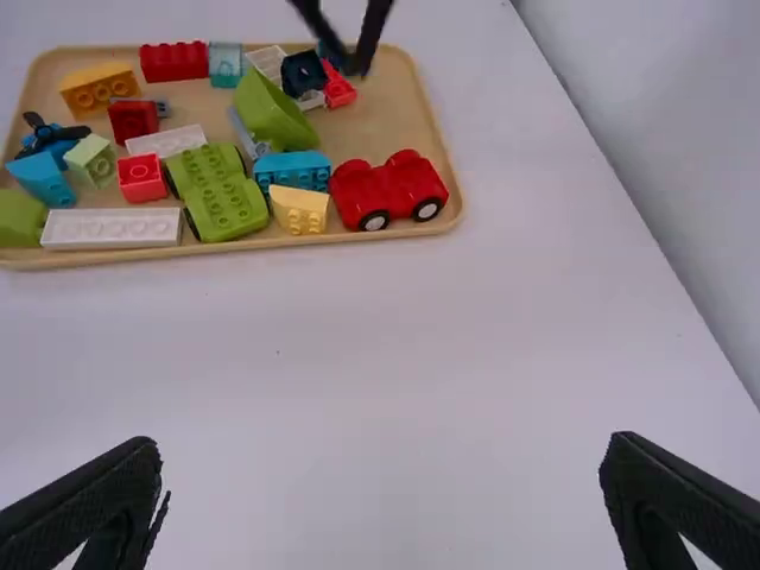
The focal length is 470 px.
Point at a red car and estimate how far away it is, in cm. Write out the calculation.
Location: (399, 189)
Edges: (335, 200), (440, 180)
Apparent size = sqrt((440 - 335)^2 + (200 - 180)^2) = 107 px
True size: about 9.0 cm
Distance = focal length * true size / apparent size = 470 * 9.0 / 107 = 39.5 cm
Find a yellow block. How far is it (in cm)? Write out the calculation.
Location: (299, 208)
Edges: (272, 207), (326, 216)
Apparent size = sqrt((326 - 272)^2 + (216 - 207)^2) = 55 px
True size: about 4.3 cm
Distance = focal length * true size / apparent size = 470 * 4.3 / 55 = 36.7 cm
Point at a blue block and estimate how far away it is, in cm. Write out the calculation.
Location: (38, 172)
Edges: (28, 191), (61, 173)
Apparent size = sqrt((61 - 28)^2 + (191 - 173)^2) = 38 px
True size: about 2.8 cm
Distance = focal length * true size / apparent size = 470 * 2.8 / 38 = 34.6 cm
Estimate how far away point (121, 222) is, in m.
0.354
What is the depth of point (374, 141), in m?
0.450
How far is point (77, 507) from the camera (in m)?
0.070
